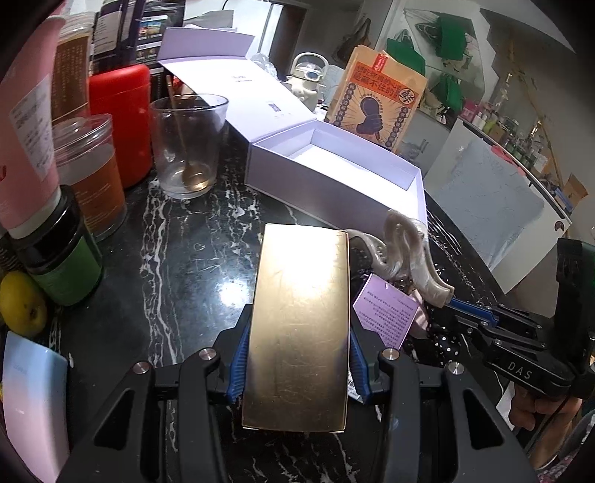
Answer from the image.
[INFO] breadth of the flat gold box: 43 mm
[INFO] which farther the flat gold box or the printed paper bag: the printed paper bag
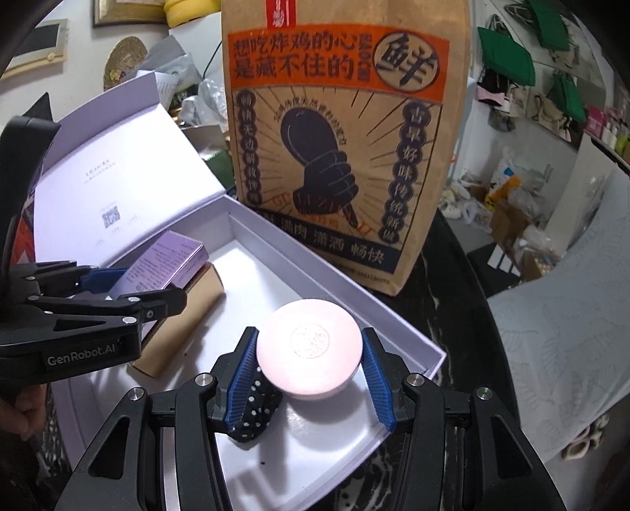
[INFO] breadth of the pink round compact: 47 mm
